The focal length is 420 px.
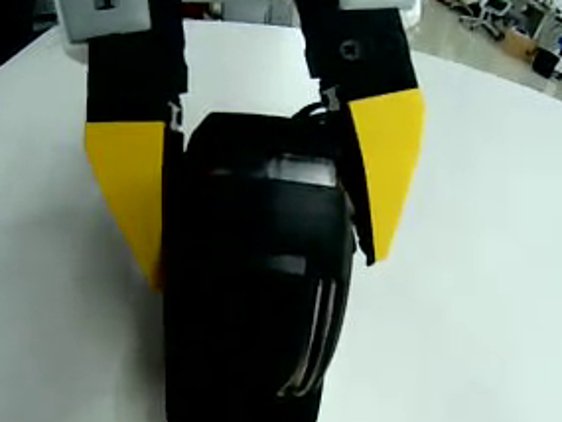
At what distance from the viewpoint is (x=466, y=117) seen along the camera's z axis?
35.5cm

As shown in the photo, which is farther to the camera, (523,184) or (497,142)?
(497,142)

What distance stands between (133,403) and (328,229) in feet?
0.31

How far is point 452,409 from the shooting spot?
0.473ft

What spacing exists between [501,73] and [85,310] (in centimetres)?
408.7

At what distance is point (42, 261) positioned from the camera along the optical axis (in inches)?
6.61

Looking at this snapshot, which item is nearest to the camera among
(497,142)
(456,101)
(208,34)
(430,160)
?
(430,160)

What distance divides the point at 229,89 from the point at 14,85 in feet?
0.62

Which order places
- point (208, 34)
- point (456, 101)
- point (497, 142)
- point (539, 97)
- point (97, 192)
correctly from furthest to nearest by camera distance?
1. point (539, 97)
2. point (208, 34)
3. point (456, 101)
4. point (497, 142)
5. point (97, 192)

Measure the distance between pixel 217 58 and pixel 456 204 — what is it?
0.24 m

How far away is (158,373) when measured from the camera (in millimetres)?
138

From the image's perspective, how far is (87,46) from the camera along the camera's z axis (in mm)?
94

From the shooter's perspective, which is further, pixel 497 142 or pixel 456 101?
pixel 456 101

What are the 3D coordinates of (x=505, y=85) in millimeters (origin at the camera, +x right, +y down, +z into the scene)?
(290, -168, 468)

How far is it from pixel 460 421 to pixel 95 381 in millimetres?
142

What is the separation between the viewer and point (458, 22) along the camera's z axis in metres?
4.58

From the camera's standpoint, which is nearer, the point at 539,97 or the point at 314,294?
the point at 314,294

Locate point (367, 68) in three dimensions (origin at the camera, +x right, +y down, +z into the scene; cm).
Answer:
(2.3, -3.7, 10.3)

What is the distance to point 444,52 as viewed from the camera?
3437 mm

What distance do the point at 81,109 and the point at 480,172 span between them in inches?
11.44

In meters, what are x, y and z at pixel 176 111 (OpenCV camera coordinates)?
(-0.027, -0.027, 0.106)

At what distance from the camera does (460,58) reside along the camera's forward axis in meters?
3.39

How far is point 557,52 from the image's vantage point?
3820 millimetres
